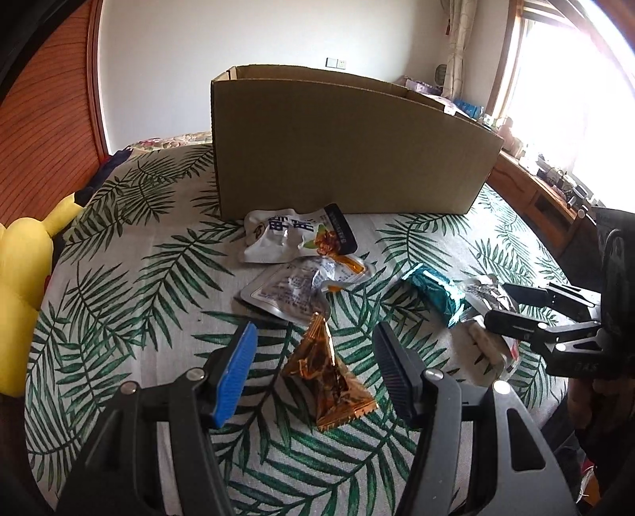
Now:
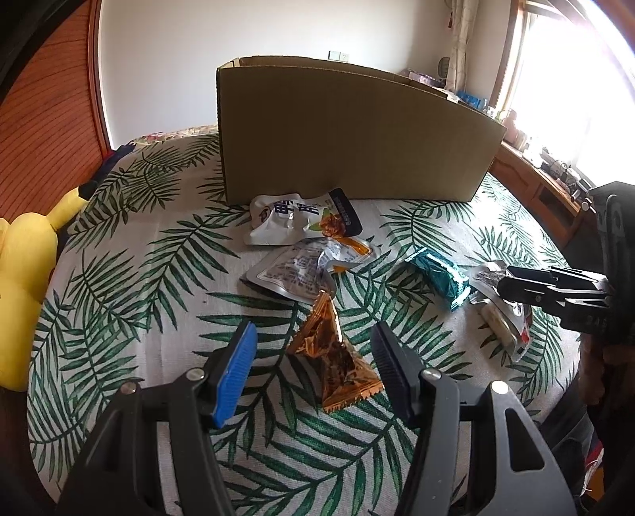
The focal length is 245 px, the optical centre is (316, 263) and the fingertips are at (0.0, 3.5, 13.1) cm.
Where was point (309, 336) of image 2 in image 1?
[303, 358]
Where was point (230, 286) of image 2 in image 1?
[225, 305]
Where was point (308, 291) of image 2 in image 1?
[303, 311]
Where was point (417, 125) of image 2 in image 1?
[413, 139]
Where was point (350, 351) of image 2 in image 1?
[344, 372]
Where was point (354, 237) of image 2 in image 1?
[349, 255]
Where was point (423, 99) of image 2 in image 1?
[420, 112]
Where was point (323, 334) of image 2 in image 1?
[317, 356]
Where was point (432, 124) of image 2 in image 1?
[429, 137]
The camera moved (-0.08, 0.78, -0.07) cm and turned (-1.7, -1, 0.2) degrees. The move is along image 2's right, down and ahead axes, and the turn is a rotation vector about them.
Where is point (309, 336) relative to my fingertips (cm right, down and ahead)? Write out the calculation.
Match in image 1: (303, 358)
Lens distortion: too large to triangulate
Depth by eye ≈ 11.7 cm
Right of the camera = (x - centre x) · depth / focal length = (309 - 316) · 11.7 / 245 = -0.3 cm
Down from the camera = (y - centre y) · depth / focal length = (336 - 263) · 11.7 / 245 = 3.5 cm
From the fingertips = (right, down, depth) - fingertips = (-0.3, 3.5, 11.7) - (0.0, 3.5, 13.1) = (-0.3, 0.0, -1.4) cm
Would the fingertips close on that exact spot? yes
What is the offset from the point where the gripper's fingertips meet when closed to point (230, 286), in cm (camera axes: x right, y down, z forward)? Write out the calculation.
Match in image 1: (225, 305)
Lens distortion: too large to triangulate
Depth by eye ≈ 15.2 cm
Right of the camera ≈ -5.6 cm
Down from the camera ≈ 1.5 cm
From the fingertips = (right, down, depth) - fingertips = (-5.6, 1.5, 15.2) - (0.0, 3.5, 13.1) = (-5.6, -2.0, 2.1) cm
Would the fingertips close on that exact spot? no
